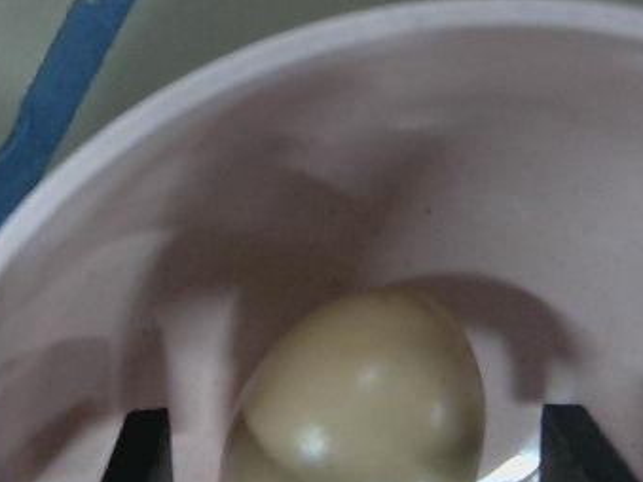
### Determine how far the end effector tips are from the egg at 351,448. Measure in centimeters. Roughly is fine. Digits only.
2

